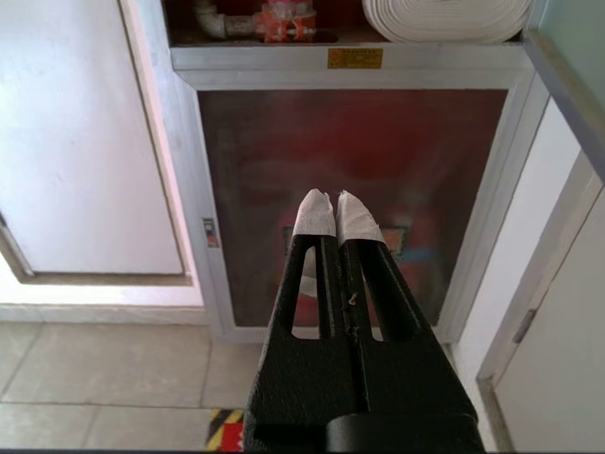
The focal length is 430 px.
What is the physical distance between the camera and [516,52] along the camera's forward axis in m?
0.71

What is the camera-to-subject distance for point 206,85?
760mm

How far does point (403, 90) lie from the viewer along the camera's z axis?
0.76 meters

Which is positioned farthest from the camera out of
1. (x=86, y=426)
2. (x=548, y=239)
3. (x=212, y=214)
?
(x=86, y=426)

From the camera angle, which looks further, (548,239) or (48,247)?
(48,247)

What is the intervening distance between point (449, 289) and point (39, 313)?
1345 mm

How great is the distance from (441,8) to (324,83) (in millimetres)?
228

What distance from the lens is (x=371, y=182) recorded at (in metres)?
0.90

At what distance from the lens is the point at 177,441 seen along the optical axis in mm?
1180

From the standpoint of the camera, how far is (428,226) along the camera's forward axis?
97.2 centimetres

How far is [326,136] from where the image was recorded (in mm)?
827

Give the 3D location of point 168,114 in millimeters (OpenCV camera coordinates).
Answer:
(-249, -209, 794)

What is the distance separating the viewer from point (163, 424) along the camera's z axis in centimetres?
121.1

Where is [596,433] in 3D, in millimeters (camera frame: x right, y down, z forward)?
(470, 331, 681)

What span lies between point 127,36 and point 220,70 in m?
0.33

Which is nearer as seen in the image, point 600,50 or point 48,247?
point 600,50

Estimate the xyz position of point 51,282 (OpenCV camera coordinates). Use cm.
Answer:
(-82.6, 18.4, 138.9)

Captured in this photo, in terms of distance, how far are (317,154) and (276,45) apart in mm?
221

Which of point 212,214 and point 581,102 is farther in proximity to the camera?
point 212,214

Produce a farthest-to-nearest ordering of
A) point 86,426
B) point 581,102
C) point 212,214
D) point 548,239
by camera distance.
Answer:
point 86,426 → point 212,214 → point 548,239 → point 581,102

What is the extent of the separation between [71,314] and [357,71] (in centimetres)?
128.4

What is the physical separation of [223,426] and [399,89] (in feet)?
3.13

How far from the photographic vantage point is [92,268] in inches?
54.37
